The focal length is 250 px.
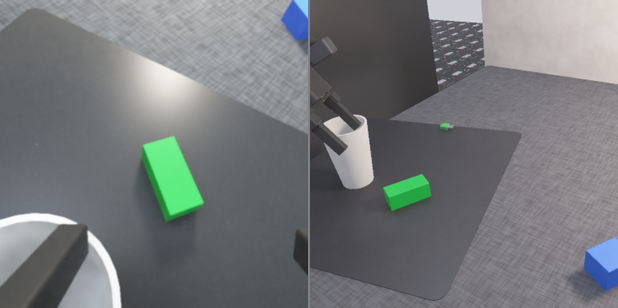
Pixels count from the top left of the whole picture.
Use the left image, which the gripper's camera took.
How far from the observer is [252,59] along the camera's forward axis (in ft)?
1.103

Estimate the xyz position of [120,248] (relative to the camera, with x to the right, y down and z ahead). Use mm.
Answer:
(-29, 83, 220)

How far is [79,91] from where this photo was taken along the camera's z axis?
0.938 ft

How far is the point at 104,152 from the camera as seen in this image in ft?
0.844

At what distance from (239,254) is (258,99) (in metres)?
0.187

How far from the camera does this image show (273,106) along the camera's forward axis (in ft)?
1.001

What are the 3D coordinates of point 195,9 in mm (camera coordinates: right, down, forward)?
(61, -213, 367)

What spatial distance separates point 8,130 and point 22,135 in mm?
15

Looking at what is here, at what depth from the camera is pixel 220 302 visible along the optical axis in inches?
8.24

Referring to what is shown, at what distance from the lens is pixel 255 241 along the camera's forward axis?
0.764 ft

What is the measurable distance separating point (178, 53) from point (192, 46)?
0.087ft

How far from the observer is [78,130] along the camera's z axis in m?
0.265

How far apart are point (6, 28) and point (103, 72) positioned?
0.135m

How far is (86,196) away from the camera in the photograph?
0.237m
